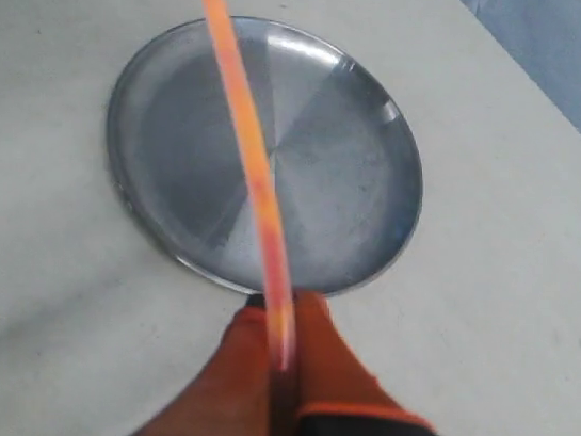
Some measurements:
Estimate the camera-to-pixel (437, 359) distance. 40.3 centimeters
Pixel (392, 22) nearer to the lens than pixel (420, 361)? No
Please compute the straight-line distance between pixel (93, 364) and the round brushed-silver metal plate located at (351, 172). 25.3 centimeters
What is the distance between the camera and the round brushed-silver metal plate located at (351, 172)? 45.6 centimeters
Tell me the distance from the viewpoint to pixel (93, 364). 31.9 centimeters
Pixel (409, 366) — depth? 39.3 centimeters
